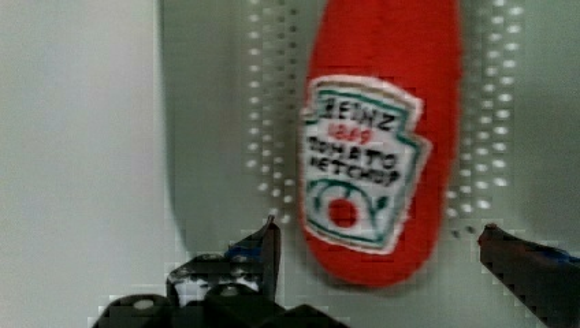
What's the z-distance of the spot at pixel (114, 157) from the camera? The camera is 21.5 cm from the spot at pixel (114, 157).
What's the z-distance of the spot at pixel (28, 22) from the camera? The camera is 21.8 cm from the spot at pixel (28, 22).
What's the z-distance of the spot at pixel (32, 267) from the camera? The camera is 20.4 cm from the spot at pixel (32, 267).
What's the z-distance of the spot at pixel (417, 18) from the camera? The camera is 16.1 cm from the spot at pixel (417, 18).
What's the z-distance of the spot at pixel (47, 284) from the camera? The camera is 20.3 cm from the spot at pixel (47, 284).
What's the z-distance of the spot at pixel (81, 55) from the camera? The camera is 21.8 cm from the spot at pixel (81, 55).
